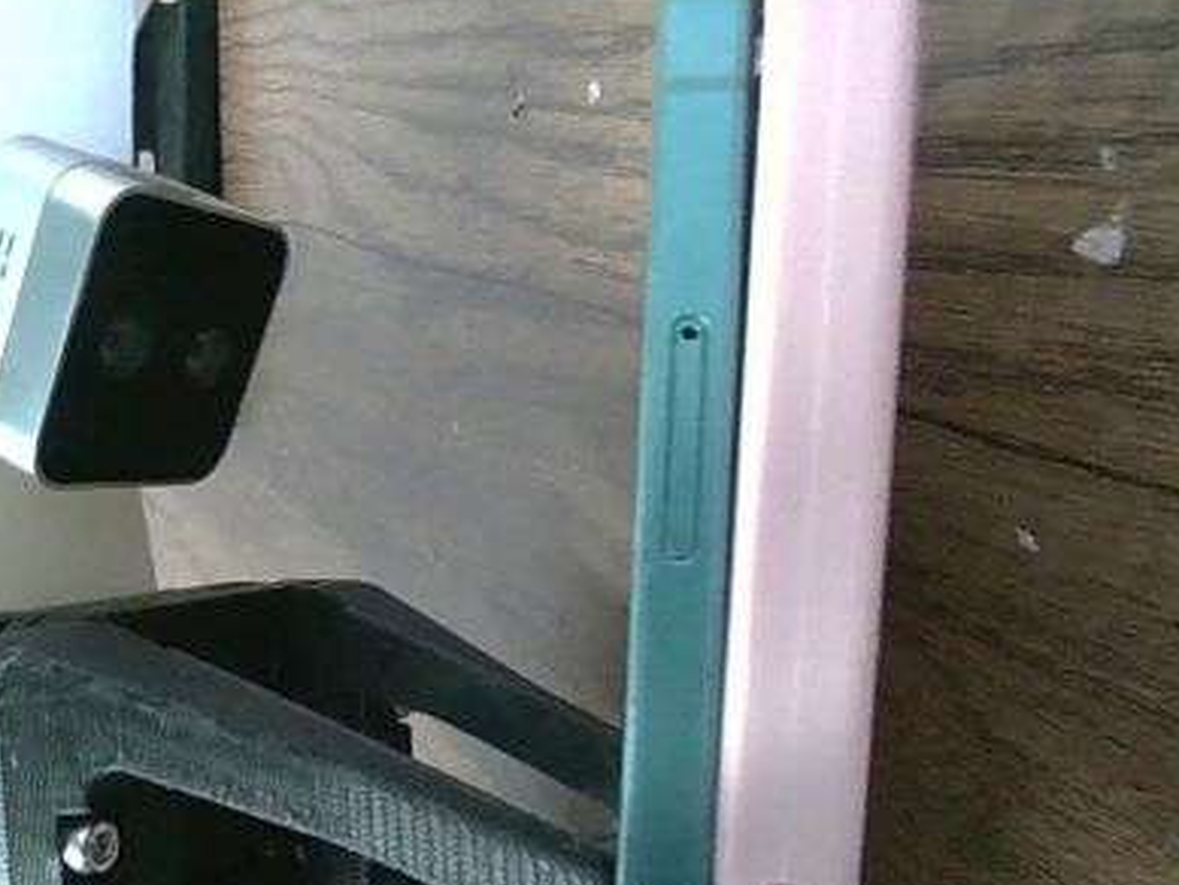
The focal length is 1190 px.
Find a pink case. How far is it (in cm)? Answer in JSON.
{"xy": [838, 22], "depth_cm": 8.8}
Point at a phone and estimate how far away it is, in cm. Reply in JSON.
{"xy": [704, 62], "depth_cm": 9.0}
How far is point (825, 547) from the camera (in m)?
0.092
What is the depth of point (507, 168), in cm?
21.9
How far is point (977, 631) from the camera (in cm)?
13.0
